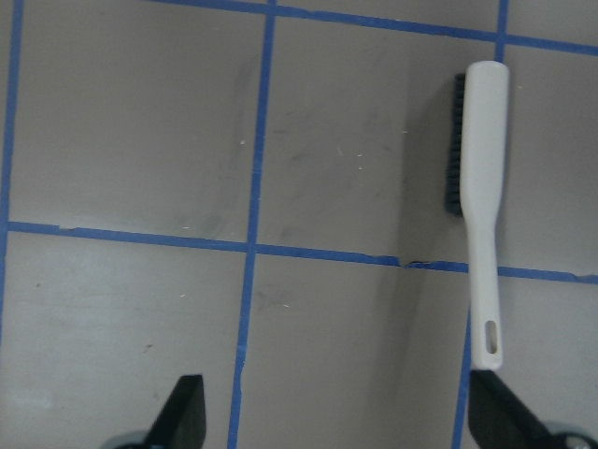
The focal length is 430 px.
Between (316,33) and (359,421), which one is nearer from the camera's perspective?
(316,33)

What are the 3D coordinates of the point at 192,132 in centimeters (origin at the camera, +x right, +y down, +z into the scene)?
(-10.7, -9.3, 42.9)

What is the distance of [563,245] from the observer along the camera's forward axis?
45.9 centimetres

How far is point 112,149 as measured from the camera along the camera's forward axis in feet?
1.396

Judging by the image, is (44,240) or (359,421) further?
(359,421)

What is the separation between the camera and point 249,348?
0.446 metres

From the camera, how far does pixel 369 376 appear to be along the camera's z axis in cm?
45.5

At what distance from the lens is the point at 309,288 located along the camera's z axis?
0.446 meters

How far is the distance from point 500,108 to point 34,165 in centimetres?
44.5

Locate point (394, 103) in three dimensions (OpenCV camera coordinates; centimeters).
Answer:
(9.6, -12.4, 43.9)

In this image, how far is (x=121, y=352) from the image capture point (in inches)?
17.26

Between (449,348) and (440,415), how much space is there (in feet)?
0.242

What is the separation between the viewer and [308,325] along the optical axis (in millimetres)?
448

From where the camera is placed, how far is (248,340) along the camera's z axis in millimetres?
445

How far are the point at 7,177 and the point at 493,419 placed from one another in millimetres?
463

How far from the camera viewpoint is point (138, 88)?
423mm

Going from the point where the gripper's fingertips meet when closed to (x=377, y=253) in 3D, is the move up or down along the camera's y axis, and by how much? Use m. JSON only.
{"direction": "up", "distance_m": 0.030}

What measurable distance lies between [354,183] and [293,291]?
126 millimetres

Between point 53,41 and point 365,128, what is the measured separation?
0.315 metres

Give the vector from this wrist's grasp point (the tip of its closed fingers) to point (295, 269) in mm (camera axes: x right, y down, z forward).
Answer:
(-17, -13, 283)

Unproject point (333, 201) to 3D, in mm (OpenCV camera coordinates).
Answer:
(33, -25, 442)

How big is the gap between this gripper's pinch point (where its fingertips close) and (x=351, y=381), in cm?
31.5

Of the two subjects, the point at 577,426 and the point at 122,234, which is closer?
the point at 122,234

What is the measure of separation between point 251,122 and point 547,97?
0.306 meters

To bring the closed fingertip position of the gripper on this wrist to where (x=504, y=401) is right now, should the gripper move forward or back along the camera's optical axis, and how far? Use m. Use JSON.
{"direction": "back", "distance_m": 0.038}
